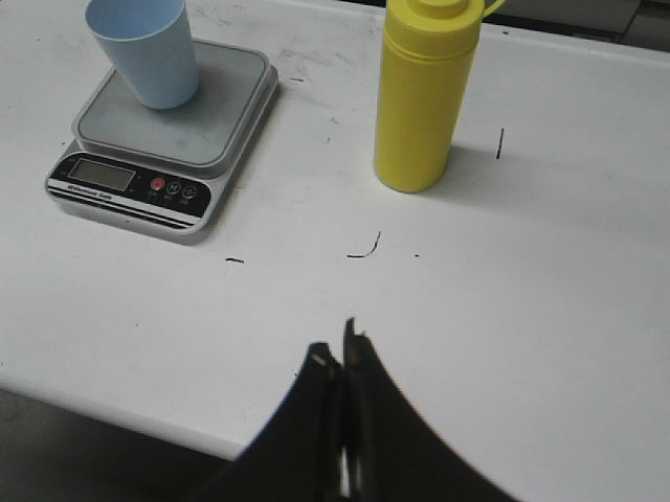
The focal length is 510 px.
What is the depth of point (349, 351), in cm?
11.1
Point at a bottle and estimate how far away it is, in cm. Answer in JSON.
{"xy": [431, 36], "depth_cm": 31.2}
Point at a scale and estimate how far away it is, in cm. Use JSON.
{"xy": [142, 169], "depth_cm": 43.9}
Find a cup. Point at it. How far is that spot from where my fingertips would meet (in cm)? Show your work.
Where the fingertips would meet: at (345, 380), depth: about 11.7 cm
Cup: at (144, 39), depth: about 37.6 cm
Forward = object depth - fingertip depth = 37.6 - 11.7 = 25.9 cm
Right of the fingertips: about -13.8 cm
Down from the fingertips: about -17.6 cm
Straight-line distance = sqrt(forward^2 + right^2 + down^2) = sqrt(25.9^2 + (-13.8)^2 + (-17.6)^2) = 34.2 cm
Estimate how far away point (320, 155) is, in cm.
47.4
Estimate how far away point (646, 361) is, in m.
0.370
